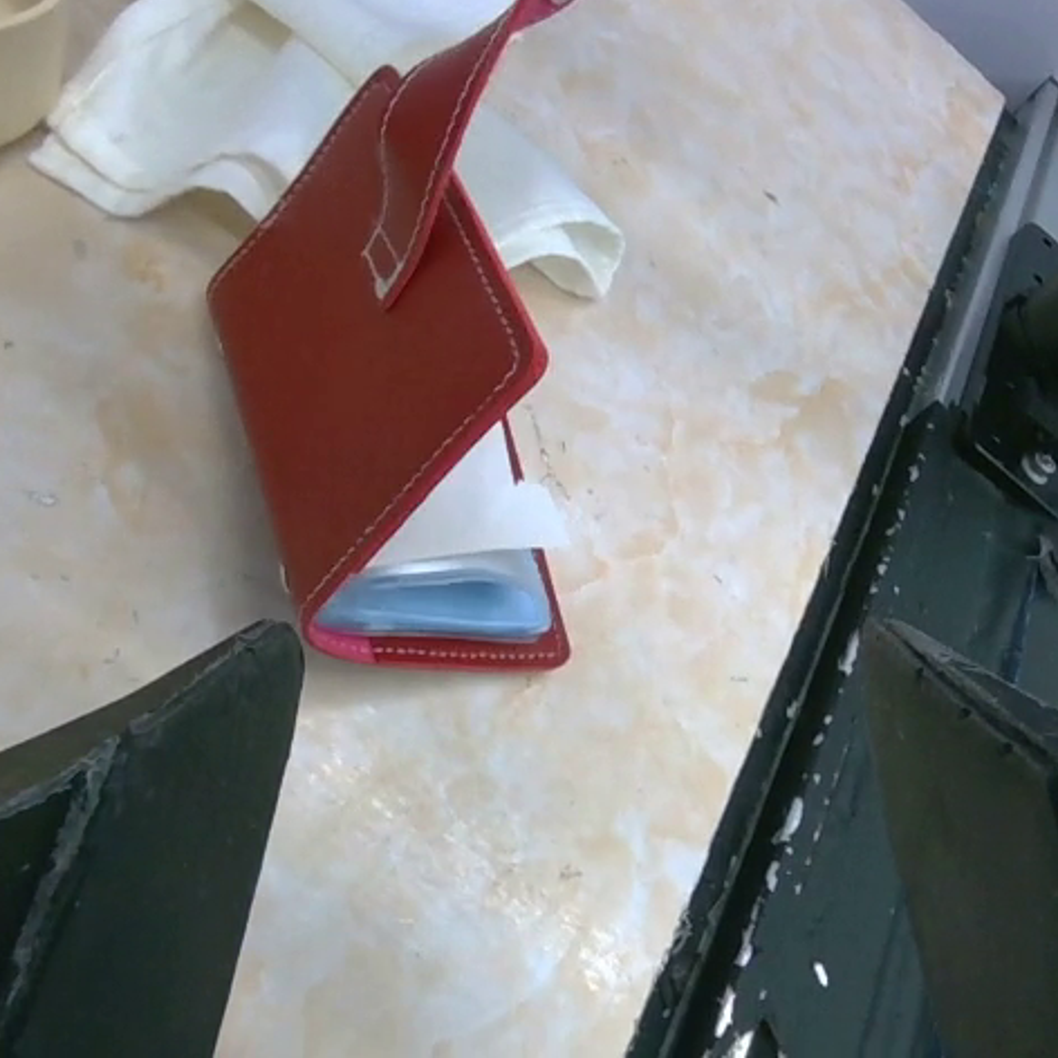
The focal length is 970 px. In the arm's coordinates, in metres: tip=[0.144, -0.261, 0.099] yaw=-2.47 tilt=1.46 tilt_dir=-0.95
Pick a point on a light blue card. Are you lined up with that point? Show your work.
Light blue card: pixel (429, 599)
Spot straight below the gripper: (402, 801)
Gap right in the image ≈ -0.006 m (measured in the arm's xy plane; from this camera angle, the point appears right of the landing spot)
Gap up in the image ≈ 0.038 m
Image right, in the arm's axes = (cos(yaw), sin(yaw)) = (cos(-2.47), sin(-2.47)) = (-0.783, -0.622)
Image up, in the arm's axes = (-sin(yaw), cos(yaw)) = (0.622, -0.783)
Move = gap right * image right + gap up * image up = -0.006 * (-0.783, -0.622) + 0.038 * (0.622, -0.783) = (0.028, -0.026) m
New position = tip + move = (0.144, -0.261) + (0.028, -0.026) = (0.172, -0.287) m
Length of the move = sqrt(0.028^2 + (-0.026)^2) = 0.038 m
Lined up (within 0.02 m)? 0.038 >= 0.02, so no
